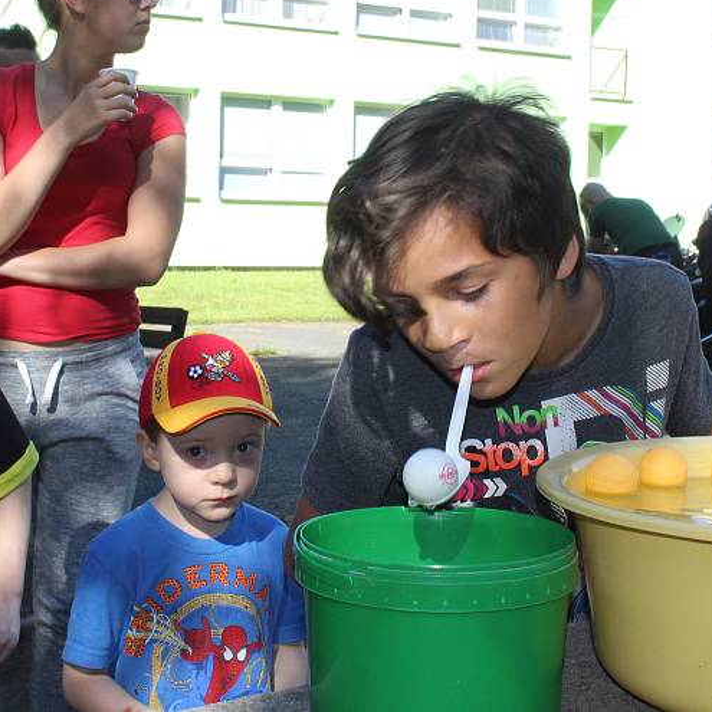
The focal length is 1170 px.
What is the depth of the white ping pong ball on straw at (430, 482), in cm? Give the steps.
Edge pixels: (401, 478), (465, 478)
Physical span ≈ 6.5 cm
Span in the image = 465 - 401 = 64 px
Depth = focal length * physical span / span in the image = 1170 * 6.5 / 64 = 118.8 cm
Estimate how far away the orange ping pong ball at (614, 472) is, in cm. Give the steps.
Edge pixels: (584, 475), (638, 475)
Physical span ≈ 6.0 cm
Span in the image = 638 - 584 = 54 px
Depth = focal length * physical span / span in the image = 1170 * 6.0 / 54 = 130.0 cm
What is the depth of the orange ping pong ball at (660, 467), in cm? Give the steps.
Edge pixels: (639, 467), (687, 467)
Physical span ≈ 5.5 cm
Span in the image = 687 - 639 = 48 px
Depth = focal length * physical span / span in the image = 1170 * 5.5 / 48 = 134.1 cm
